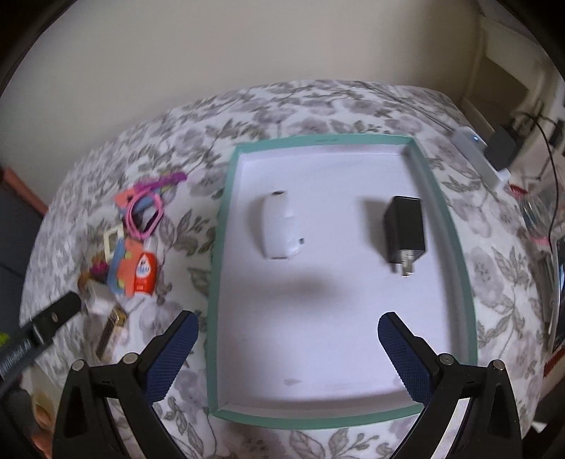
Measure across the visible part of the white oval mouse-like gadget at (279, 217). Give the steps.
True size ≈ 6.1 cm
Endpoints: (277, 191), (283, 258)
Size in pixels = √((283 - 277)² + (258 - 191)²) = 67 px
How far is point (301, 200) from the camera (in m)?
0.236
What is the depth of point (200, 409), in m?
0.160
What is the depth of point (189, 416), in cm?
15.7
